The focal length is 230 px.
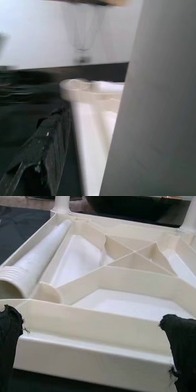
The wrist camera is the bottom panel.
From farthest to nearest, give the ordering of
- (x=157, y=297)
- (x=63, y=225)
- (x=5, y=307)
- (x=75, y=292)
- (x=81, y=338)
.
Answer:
(x=63, y=225) → (x=157, y=297) → (x=75, y=292) → (x=81, y=338) → (x=5, y=307)

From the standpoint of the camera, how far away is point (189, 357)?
85 mm

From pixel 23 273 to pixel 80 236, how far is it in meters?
0.308

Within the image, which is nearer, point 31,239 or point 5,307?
point 5,307

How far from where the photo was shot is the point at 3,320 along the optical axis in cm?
8.1

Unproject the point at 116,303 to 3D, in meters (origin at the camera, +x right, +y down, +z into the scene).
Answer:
(0.020, 0.010, 0.249)

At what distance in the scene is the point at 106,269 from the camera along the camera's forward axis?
267mm

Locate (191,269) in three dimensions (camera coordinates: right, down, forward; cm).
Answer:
(15.1, -4.0, 38.7)

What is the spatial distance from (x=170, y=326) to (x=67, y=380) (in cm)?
9.5

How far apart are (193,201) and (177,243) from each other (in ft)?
0.336

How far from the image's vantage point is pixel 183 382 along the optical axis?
3.44 inches

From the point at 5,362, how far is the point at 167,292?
0.228 metres

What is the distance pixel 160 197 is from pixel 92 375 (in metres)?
0.666

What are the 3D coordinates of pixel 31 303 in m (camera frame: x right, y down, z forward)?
(-0.049, 0.007, 0.167)

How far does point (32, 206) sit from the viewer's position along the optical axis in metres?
0.915

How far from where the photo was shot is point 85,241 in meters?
0.466

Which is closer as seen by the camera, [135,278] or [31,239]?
[135,278]

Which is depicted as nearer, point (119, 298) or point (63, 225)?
point (119, 298)

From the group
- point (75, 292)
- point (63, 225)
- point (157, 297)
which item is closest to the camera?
point (75, 292)

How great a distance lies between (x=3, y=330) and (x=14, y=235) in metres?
0.416

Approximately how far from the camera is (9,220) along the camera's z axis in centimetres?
53.6

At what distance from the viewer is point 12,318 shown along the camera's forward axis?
3.53 inches

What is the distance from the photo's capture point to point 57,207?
52.5 cm
